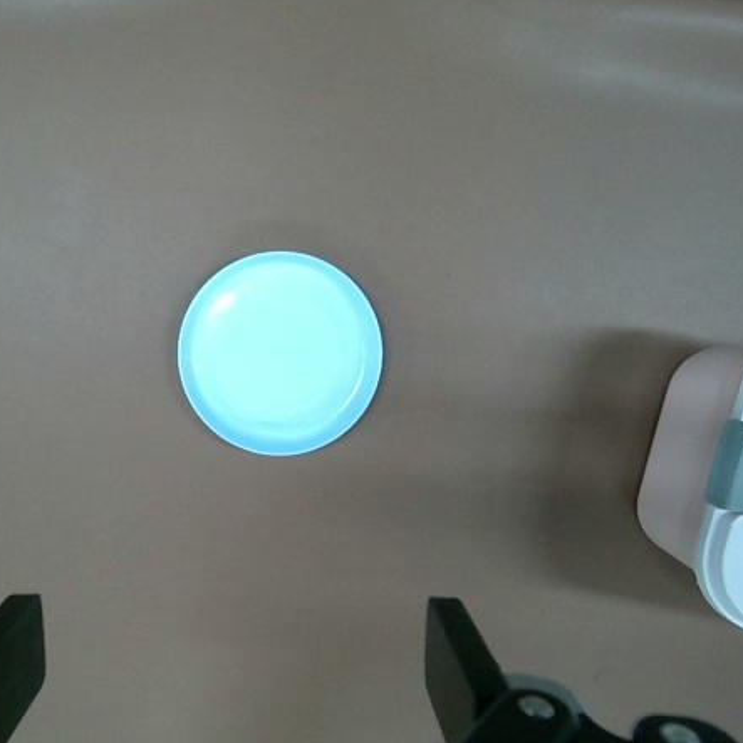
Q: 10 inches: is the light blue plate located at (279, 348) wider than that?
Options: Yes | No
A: No
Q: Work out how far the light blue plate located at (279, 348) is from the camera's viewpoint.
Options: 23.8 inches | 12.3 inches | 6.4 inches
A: 23.8 inches
